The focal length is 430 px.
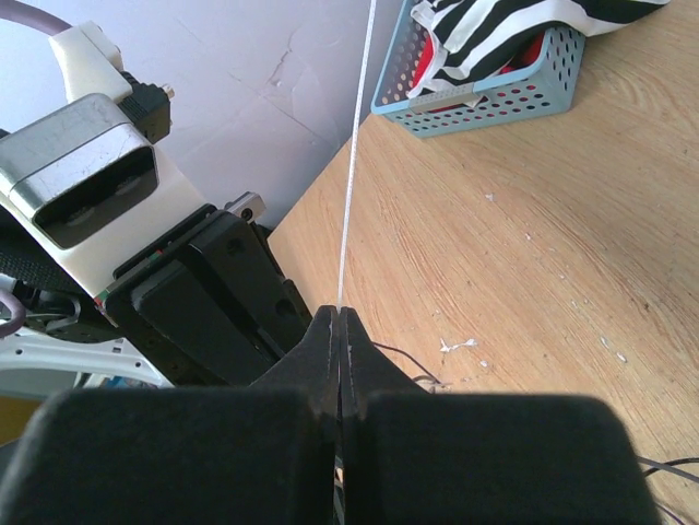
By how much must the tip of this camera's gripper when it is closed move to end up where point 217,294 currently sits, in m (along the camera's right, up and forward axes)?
(-0.048, 0.006, 0.023)

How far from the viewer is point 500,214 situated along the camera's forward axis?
43.2cm

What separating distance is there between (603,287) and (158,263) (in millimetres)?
325

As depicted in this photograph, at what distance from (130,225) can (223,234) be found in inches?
1.45

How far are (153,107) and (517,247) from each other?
0.347 m

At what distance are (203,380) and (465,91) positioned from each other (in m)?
0.354

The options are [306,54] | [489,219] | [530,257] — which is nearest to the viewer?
[530,257]

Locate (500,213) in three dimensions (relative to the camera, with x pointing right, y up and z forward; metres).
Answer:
(0.150, 0.052, 0.432)

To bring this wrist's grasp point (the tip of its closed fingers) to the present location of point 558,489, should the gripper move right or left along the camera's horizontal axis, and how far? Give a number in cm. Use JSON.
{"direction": "right", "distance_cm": 2.0}

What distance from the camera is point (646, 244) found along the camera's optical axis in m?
0.326

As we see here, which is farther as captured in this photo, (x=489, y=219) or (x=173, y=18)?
(x=173, y=18)

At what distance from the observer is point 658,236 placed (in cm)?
32.2

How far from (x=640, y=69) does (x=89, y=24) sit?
42.4 cm

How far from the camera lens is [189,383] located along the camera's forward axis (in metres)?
0.189

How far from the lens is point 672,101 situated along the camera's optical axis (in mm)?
347

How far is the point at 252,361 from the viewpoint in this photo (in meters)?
0.173

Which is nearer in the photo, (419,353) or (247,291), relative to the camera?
(247,291)

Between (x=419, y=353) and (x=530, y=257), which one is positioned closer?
(x=530, y=257)

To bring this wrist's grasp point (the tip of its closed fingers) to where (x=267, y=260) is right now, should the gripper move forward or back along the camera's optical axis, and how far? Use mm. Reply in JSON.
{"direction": "forward", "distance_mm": 29}

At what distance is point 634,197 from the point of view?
1.129 ft

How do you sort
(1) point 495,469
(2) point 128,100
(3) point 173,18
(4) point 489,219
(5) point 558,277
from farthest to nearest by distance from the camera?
(3) point 173,18 > (4) point 489,219 > (5) point 558,277 > (2) point 128,100 > (1) point 495,469

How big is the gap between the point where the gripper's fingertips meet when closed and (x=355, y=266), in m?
0.425

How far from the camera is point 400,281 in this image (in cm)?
50.4

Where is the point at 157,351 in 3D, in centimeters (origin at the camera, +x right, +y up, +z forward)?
(-7.9, -3.5, 17.3)

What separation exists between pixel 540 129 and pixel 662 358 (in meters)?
0.245

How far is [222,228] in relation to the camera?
0.170 meters

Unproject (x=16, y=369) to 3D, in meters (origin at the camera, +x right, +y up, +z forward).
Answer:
(-0.354, -0.110, 0.448)
